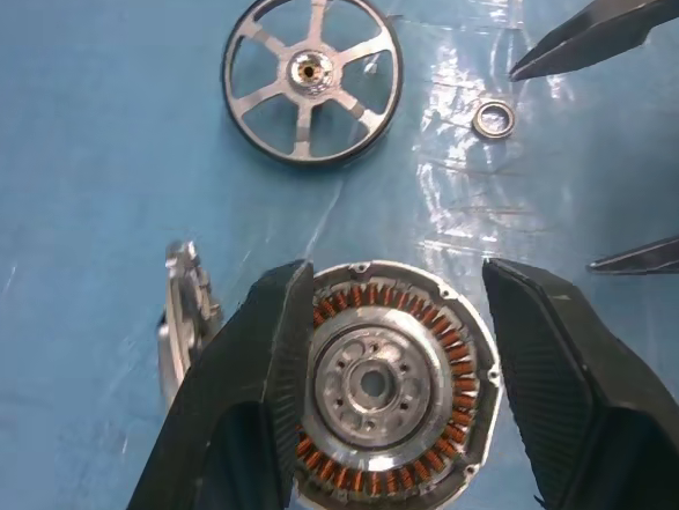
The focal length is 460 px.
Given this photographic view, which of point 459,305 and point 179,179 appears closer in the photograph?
point 459,305

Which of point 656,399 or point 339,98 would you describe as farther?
point 339,98

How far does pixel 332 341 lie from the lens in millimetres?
171

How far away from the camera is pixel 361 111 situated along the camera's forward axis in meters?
0.206

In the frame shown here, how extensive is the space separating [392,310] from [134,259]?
0.135m

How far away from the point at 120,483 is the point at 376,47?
227 millimetres

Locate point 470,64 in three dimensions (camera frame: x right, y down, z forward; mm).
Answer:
(68, -99, 234)

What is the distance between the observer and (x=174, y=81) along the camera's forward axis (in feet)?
0.813

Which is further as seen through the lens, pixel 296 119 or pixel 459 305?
pixel 296 119

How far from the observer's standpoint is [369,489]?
0.160 m

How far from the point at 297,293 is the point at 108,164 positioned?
0.200 metres

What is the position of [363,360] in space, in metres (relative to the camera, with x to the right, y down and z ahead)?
(0.009, 0.039, 0.169)

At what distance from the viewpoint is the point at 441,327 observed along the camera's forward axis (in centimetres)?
16.9

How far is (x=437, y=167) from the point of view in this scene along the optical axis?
8.68 inches

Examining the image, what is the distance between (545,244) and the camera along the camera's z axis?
0.208 meters

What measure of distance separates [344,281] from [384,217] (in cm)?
5.5

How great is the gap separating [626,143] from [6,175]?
12.62 inches

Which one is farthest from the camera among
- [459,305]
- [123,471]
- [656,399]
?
[123,471]

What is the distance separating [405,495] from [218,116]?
19.6 cm

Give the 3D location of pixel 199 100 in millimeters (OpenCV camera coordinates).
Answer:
(-74, -82, 243)

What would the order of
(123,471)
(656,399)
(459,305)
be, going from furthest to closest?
(123,471)
(459,305)
(656,399)

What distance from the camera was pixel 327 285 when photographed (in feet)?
0.572

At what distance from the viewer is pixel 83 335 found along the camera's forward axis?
22.2 cm
